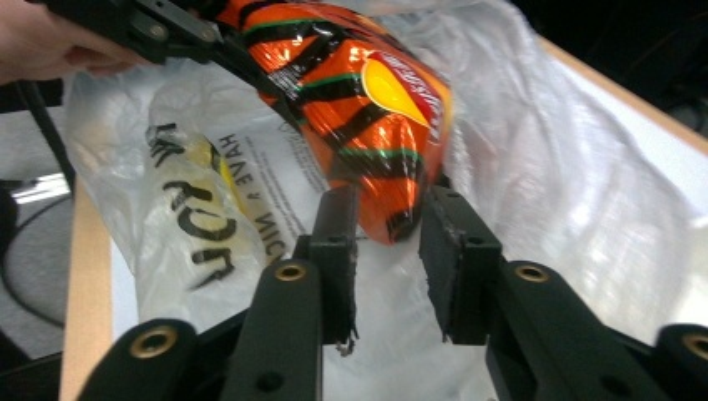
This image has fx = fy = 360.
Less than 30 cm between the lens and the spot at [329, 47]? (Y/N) Y
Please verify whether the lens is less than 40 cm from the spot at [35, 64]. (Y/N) Y
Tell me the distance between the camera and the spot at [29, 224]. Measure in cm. Estimated at 100.5 cm.
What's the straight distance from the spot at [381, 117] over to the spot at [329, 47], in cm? Around 4.4 cm.
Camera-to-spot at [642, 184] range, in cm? Around 29.7 cm.
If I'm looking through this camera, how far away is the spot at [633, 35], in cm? 117.8 cm, roughly.
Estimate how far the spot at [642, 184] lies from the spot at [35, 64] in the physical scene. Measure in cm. 42.8 cm or so.
